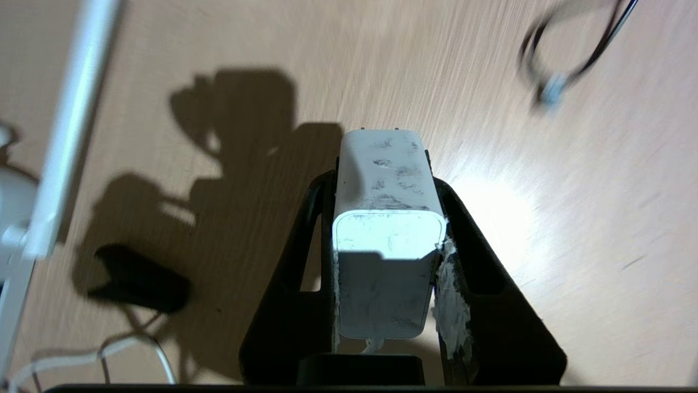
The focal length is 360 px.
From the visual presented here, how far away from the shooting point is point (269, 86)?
22.6cm

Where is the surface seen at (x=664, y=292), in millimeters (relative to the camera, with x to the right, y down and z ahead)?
(187, 57, 216)

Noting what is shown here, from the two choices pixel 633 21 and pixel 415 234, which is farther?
pixel 633 21

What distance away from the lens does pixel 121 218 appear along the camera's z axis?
0.24 m

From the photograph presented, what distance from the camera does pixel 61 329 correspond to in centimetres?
24.6

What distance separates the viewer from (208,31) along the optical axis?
22.6cm

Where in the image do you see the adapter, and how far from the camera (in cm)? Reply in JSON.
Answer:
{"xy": [382, 218], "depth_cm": 9.4}

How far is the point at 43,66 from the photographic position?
23.5 centimetres

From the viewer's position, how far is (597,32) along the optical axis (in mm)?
209

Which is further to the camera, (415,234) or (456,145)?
(456,145)

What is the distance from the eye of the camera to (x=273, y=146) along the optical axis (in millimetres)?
228

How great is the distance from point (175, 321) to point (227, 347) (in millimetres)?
39

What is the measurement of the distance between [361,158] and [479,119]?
0.436 feet

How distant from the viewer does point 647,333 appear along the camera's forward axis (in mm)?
218

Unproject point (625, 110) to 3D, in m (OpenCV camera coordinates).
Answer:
(0.159, -0.049, 0.211)

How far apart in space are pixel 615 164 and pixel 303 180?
0.18 meters

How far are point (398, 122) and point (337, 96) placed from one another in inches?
1.58

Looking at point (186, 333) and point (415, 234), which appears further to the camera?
point (186, 333)
